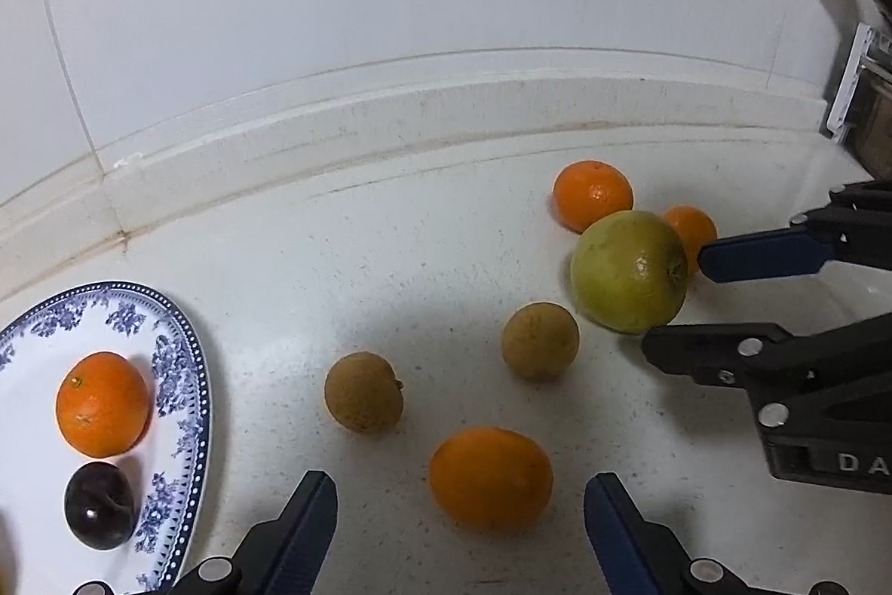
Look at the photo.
- Width of the orange near (488, 476) please. (in mm) A rough figure will do.
- That'd be about 35mm.
- Between the orange near (488, 476) and the green fruit near (630, 262), what's closest to the camera?
- The orange is nearer.
- I need the actual distance from the orange near (488, 476) to the green fruit near (630, 262), not the on-screen one. (in mm) A rough figure will do.
- approx 91mm
